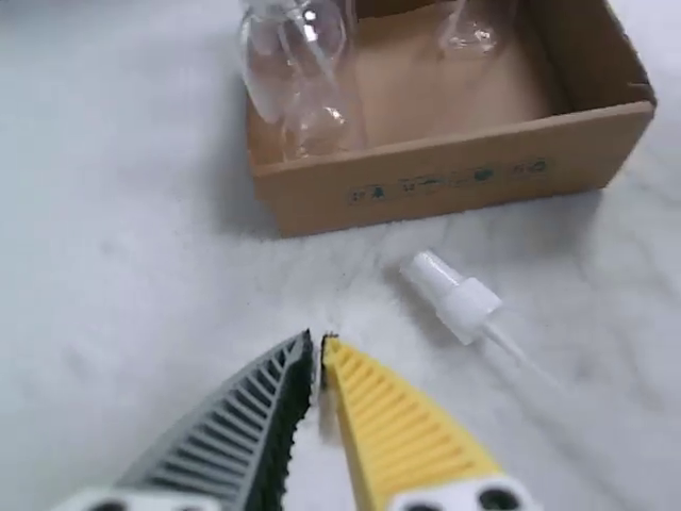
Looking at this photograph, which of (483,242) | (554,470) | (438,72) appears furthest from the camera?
(438,72)

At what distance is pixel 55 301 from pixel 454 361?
0.631 feet

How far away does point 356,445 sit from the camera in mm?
92

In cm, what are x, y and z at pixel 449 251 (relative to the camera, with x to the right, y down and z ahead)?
(4.7, -0.3, 21.0)

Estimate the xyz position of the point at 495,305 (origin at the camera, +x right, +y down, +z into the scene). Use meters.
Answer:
(0.062, 0.019, 0.195)

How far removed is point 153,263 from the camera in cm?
23.6

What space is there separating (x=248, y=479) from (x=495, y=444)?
0.394ft

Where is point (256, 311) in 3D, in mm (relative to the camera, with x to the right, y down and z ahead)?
(-38, 24, 214)

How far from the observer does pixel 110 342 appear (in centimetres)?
22.1

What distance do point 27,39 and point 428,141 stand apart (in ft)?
1.086

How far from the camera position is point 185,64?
301 millimetres

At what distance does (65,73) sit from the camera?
0.320 m

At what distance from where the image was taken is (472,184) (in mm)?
203

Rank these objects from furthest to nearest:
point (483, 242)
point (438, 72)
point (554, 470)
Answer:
point (438, 72), point (483, 242), point (554, 470)

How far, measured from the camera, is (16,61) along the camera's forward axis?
0.338 metres

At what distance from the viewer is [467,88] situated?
252mm

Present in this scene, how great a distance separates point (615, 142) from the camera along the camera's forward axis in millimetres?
188

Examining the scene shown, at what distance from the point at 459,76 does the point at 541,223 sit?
3.83 inches

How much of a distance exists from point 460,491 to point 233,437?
4.2 centimetres

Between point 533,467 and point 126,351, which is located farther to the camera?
point 126,351

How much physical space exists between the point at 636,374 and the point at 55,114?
340 millimetres

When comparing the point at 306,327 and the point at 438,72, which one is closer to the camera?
the point at 306,327

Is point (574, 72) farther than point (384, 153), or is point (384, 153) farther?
point (574, 72)
